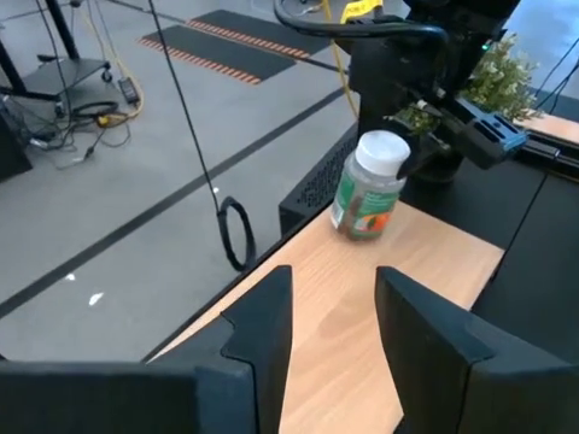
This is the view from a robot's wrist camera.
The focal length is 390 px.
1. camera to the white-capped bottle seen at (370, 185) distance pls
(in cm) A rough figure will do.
Relative to the camera, the white-capped bottle seen at (370, 185) sits at a depth of 38 cm.
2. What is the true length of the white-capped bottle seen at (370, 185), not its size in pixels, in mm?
The estimated length of the white-capped bottle seen at (370, 185) is 119 mm.
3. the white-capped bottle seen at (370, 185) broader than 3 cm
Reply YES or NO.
YES
